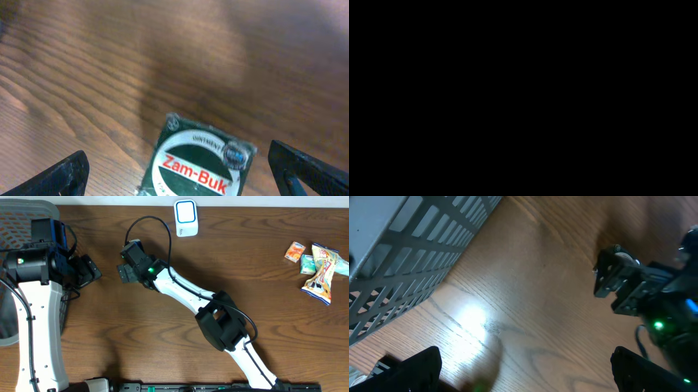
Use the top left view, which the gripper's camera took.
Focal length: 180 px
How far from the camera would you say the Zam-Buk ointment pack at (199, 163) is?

11.3 cm

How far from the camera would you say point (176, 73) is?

15.2 cm

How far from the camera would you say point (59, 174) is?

7.3 cm

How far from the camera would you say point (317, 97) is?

12.9 cm

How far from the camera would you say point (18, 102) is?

17.6 cm

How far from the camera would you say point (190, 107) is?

14.4 cm

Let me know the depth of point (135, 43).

16.4 cm

